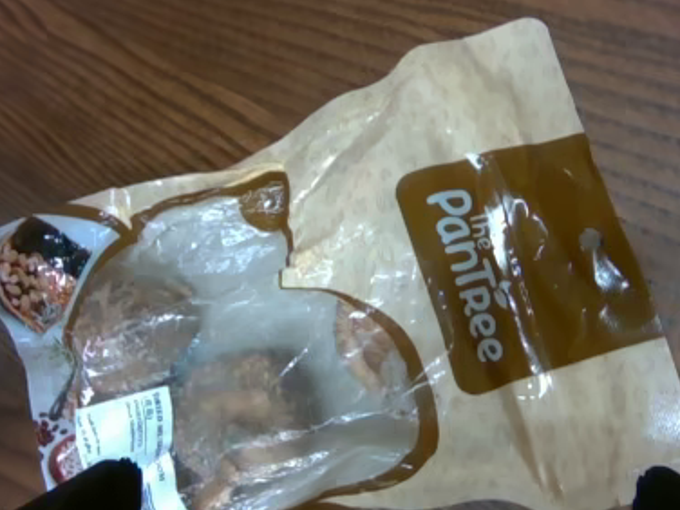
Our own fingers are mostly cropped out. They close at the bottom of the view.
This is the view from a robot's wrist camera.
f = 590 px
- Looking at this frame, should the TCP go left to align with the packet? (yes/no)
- Yes.
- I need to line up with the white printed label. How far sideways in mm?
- 92 millimeters left.
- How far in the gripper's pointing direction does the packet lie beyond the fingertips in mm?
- 97 millimeters.
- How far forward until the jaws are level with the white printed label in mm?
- 93 millimeters.
